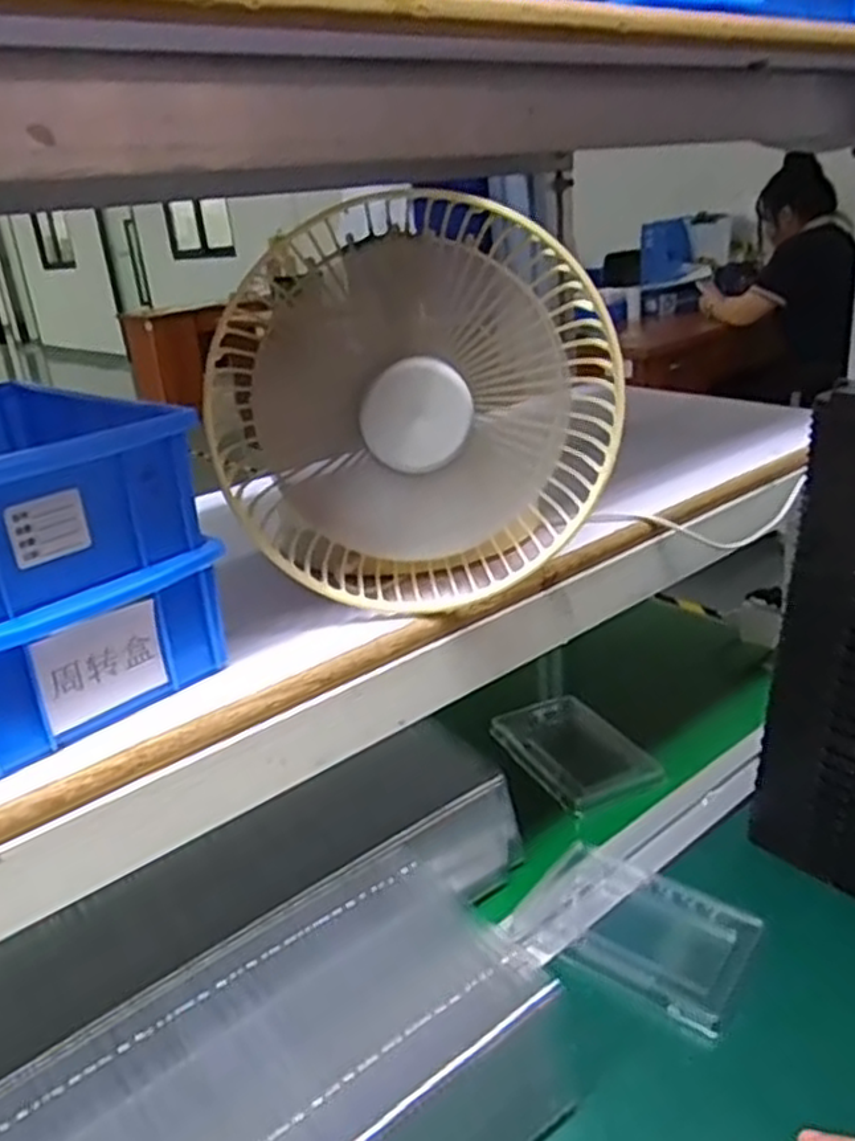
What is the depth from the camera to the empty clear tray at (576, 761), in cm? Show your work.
Opposite edges: (492, 720), (663, 778)
Real size parallel to the image plane ~ 14.9 cm
Apparent size = sqrt((663 - 492)**2 + (778 - 720)**2) = 181 px
Focal length ~ 870 px
Depth = focal length * real size / apparent size = 870 * 14.9 / 181 = 71.6 cm
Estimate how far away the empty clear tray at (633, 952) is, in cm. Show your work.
Opposite edges: (533, 886), (739, 983)
Real size parallel to the image plane ~ 14.1 cm
Apparent size = sqrt((739 - 533)**2 + (983 - 886)**2) = 228 px
Depth = focal length * real size / apparent size = 870 * 14.1 / 228 = 53.8 cm
